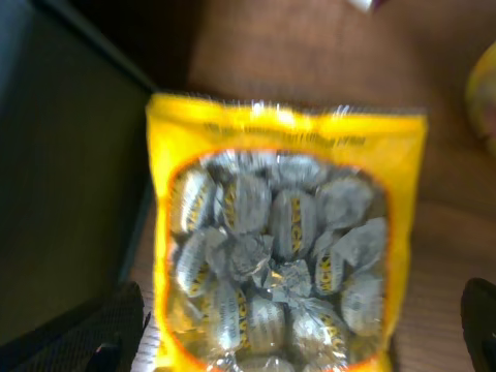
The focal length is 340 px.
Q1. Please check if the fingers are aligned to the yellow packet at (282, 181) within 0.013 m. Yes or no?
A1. No.

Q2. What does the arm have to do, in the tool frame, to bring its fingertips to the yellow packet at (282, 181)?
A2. Left: 0.005 m, up: 0.025 m, forward: 0.031 m.

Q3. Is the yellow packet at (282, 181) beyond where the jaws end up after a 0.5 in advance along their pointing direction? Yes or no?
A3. Yes.

